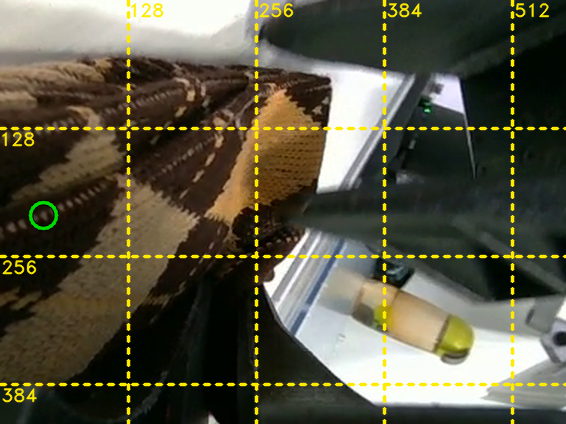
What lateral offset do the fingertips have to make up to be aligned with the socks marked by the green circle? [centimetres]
Roughly 1.7 cm left.
